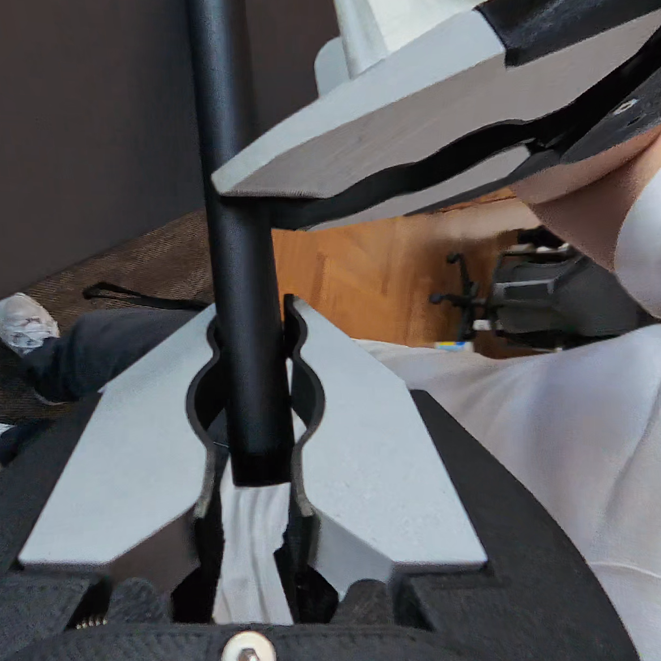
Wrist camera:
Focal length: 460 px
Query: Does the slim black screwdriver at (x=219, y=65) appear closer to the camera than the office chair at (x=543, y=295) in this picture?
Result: yes
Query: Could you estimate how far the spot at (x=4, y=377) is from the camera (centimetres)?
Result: about 94.6 centimetres
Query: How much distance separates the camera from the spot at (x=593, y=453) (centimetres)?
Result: about 25.7 centimetres
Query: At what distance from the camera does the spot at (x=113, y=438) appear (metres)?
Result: about 0.078 metres
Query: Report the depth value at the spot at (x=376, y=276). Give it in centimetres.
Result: about 237.2 centimetres
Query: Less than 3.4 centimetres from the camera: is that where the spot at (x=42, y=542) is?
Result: no
